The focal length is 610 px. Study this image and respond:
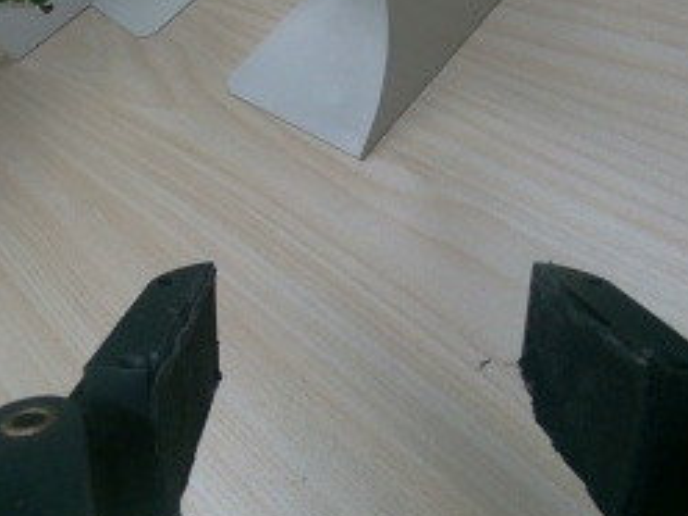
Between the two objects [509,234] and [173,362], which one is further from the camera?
[509,234]

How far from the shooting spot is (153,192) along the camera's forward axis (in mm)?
254

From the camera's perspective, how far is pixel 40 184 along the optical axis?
27.4cm

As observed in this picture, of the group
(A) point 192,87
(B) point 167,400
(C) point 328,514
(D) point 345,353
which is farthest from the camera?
(A) point 192,87

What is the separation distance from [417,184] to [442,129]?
0.085 ft

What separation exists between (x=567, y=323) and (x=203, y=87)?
9.01 inches

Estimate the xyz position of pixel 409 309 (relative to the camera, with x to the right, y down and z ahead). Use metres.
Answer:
(0.021, 0.017, 0.202)

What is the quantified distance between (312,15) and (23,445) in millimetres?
256

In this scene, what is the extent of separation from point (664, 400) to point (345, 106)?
0.20 meters

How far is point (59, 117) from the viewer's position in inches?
11.50

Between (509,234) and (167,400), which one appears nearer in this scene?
(167,400)

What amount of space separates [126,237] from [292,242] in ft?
0.24

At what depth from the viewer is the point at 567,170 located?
0.21 meters

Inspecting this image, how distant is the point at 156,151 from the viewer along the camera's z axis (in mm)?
265

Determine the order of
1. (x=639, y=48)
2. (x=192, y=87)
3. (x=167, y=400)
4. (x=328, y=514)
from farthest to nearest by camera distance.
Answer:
1. (x=192, y=87)
2. (x=639, y=48)
3. (x=328, y=514)
4. (x=167, y=400)

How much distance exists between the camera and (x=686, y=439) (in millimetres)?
71

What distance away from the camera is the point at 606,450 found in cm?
7.9

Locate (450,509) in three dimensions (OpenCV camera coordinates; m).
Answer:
(0.030, 0.071, 0.171)

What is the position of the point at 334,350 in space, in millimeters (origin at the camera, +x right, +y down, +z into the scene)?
(-3, 31, 202)

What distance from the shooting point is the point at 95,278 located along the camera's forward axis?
0.788 ft

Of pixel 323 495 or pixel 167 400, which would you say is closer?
pixel 167 400

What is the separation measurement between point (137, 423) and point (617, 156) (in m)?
0.19

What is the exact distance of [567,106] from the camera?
0.22m
